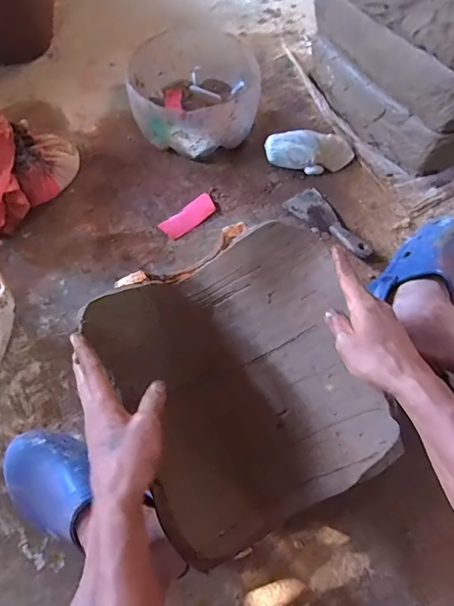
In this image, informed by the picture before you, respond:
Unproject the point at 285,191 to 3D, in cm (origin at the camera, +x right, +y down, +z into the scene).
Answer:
(10.8, -20.6, 78.3)

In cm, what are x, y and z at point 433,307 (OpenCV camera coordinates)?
(26.1, 0.6, 53.4)

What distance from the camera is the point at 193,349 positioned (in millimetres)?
550

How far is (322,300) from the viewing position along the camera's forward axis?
508mm

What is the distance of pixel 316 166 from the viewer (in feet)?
2.577

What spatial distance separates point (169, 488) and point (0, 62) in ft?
3.229

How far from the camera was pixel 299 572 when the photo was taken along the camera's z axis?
0.508m

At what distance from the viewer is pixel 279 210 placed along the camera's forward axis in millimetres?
762

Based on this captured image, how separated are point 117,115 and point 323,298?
2.051 feet

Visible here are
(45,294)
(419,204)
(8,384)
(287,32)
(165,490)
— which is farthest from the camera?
(287,32)

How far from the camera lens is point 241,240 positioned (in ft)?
1.745

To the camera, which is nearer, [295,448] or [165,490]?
[165,490]

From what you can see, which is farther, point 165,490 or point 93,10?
point 93,10

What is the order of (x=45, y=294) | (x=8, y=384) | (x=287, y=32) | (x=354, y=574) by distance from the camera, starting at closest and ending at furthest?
(x=354, y=574), (x=8, y=384), (x=45, y=294), (x=287, y=32)

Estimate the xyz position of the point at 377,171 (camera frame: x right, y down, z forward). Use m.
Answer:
(0.285, -0.250, 0.802)

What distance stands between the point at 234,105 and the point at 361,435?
1.837 feet

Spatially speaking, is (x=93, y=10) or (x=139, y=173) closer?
(x=139, y=173)

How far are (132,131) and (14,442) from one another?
617 mm

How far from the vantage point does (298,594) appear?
19.65 inches

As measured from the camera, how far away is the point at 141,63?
2.700ft

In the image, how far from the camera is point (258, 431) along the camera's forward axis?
536mm

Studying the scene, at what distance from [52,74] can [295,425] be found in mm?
904

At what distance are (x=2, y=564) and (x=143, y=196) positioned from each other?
590 mm
